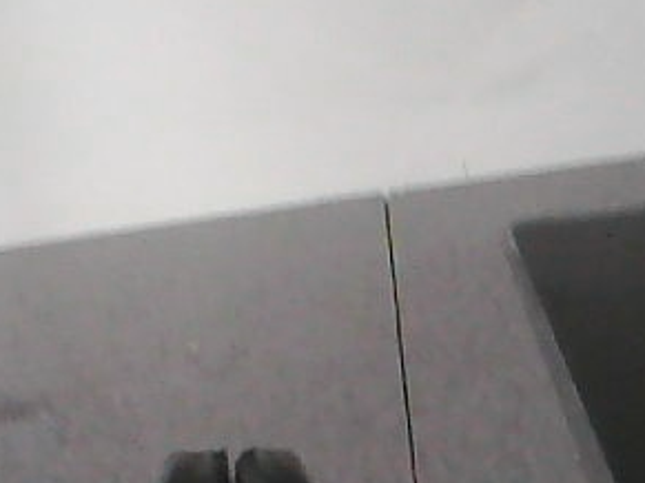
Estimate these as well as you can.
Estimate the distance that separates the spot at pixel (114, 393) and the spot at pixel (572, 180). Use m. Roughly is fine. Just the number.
0.29

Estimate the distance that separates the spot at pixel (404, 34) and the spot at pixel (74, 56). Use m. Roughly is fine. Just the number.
0.19

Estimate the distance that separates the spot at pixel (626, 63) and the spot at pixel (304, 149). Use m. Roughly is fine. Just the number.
0.19

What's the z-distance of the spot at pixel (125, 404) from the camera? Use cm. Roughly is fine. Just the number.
44

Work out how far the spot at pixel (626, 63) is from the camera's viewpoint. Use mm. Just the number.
646

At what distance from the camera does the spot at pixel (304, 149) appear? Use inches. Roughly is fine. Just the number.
26

